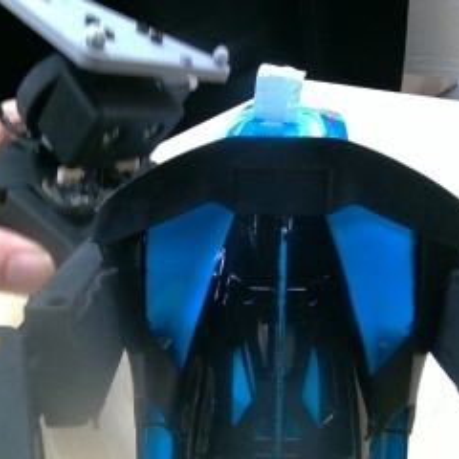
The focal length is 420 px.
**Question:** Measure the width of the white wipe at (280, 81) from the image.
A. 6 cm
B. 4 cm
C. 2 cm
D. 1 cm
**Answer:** B. 4 cm

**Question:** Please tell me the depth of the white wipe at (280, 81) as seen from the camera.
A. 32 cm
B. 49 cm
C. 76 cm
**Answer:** A. 32 cm

